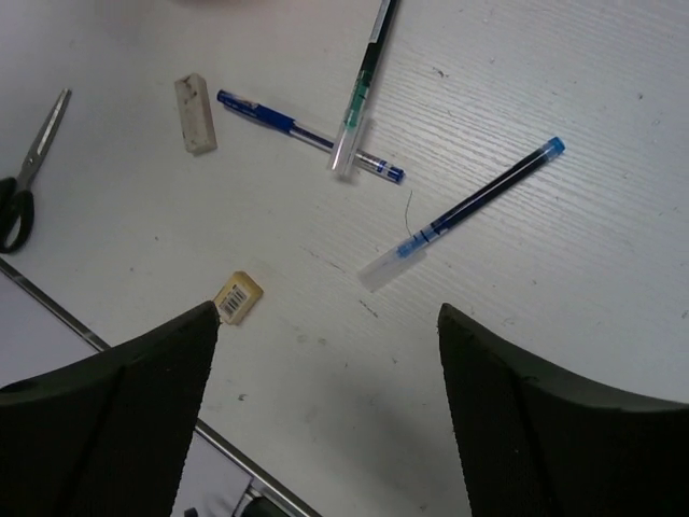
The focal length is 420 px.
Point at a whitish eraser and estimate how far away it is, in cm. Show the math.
Location: (190, 88)
Edges: (188, 75), (202, 154)
Apparent span = sqrt((202 - 188)**2 + (154 - 75)**2) = 80 px
True span ~ 5.7 cm
Depth = focal length * true span / apparent span = 420 * 5.7 / 80 = 29.9 cm
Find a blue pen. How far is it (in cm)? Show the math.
Location: (398, 259)
Edges: (363, 284), (562, 143)
Apparent span = sqrt((562 - 363)**2 + (284 - 143)**2) = 244 px
True span ~ 14.2 cm
Depth = focal length * true span / apparent span = 420 * 14.2 / 244 = 24.4 cm
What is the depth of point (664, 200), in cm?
22.2
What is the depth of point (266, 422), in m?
0.301
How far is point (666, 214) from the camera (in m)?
0.222
